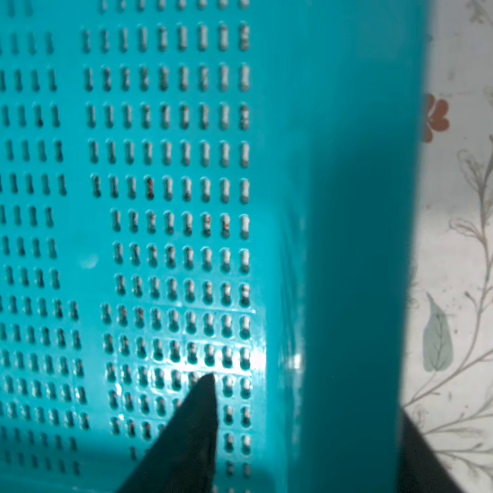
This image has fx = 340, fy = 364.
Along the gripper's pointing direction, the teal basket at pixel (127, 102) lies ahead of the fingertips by 3.5 in.
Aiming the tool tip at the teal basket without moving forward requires 3.0 in left and 2.3 in up.
